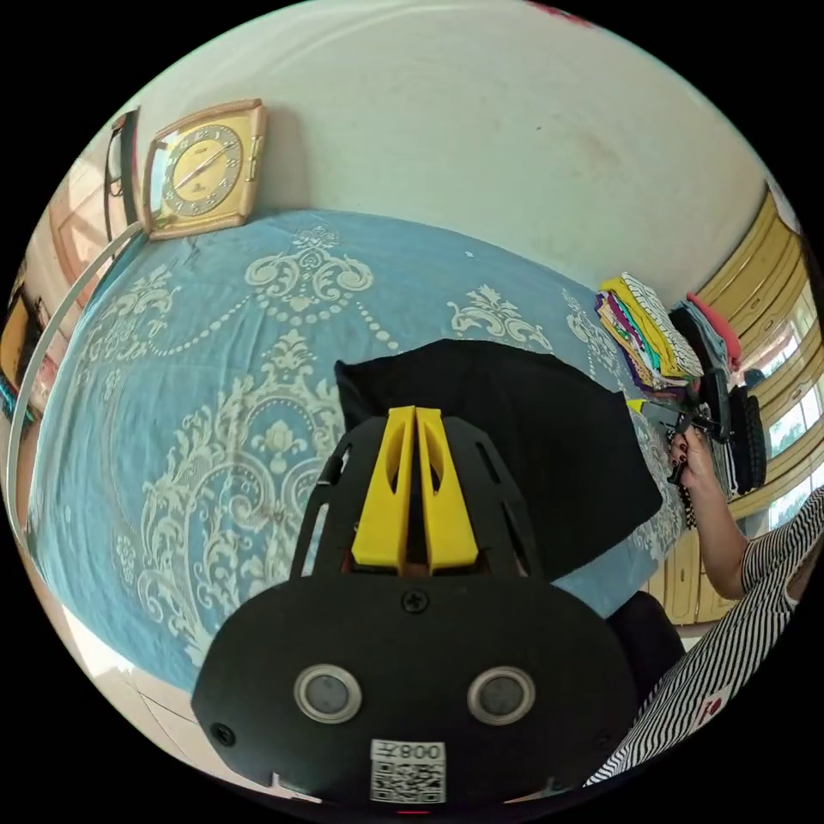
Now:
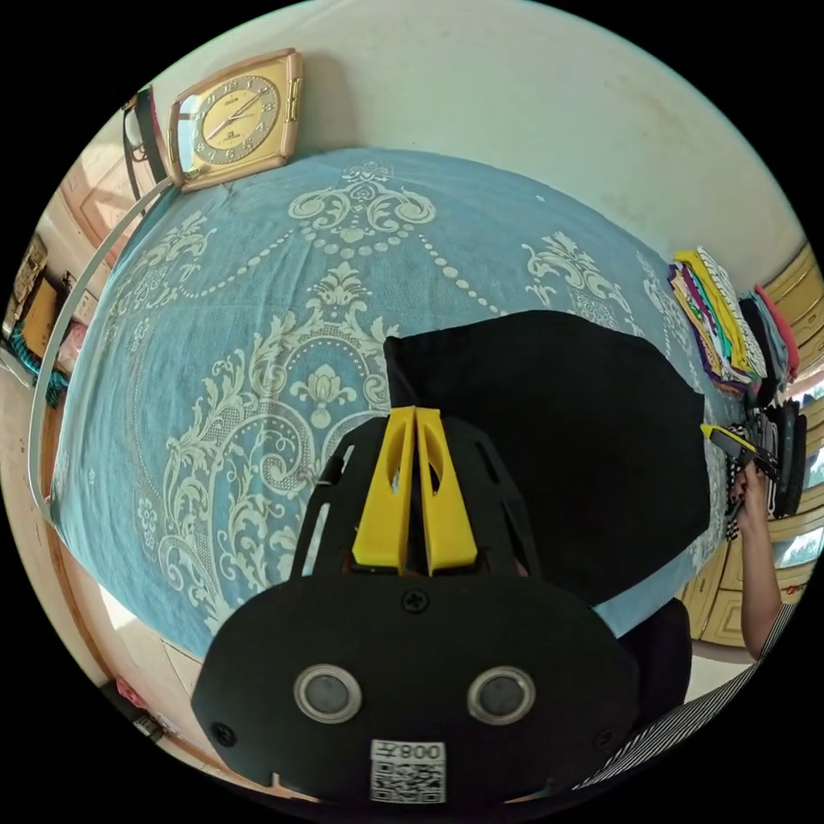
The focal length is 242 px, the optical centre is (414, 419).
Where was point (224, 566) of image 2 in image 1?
[201, 596]
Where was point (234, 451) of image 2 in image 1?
[206, 494]
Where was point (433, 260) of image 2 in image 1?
[368, 326]
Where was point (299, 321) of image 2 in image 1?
[257, 383]
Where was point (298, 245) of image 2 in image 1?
[253, 312]
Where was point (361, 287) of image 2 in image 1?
[308, 353]
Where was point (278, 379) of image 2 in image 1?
[241, 433]
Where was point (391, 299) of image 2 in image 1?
[333, 362]
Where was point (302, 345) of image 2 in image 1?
[260, 404]
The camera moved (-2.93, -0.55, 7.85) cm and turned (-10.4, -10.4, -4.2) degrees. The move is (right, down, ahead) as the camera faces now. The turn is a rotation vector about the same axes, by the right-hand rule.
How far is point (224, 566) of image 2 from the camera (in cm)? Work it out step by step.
Match in image 1: (201, 596)
Lens distortion: too large to triangulate
Estimated depth ≈ 23.1 cm
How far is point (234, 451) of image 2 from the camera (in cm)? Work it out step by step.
Match in image 1: (206, 494)
Lens distortion: too large to triangulate
Estimated depth ≈ 27.5 cm
